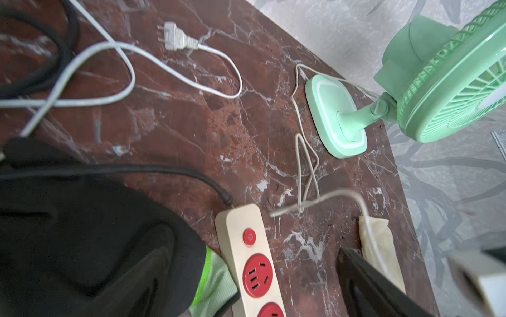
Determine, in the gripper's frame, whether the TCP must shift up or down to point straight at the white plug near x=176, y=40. Up.
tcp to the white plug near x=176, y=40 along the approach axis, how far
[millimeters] 206 mm.
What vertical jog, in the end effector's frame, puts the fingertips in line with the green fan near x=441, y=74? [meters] Up: 0.075 m.
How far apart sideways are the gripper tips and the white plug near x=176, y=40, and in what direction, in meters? Left: 0.097 m.
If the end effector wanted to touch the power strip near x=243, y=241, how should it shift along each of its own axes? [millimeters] Left: 9 mm, down: 68 mm and forward: 66 mm.
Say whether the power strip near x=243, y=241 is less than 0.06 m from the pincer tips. No.
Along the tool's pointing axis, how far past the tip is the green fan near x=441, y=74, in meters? 0.176 m.
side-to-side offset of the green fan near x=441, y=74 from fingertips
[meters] Right: 0.234 m.
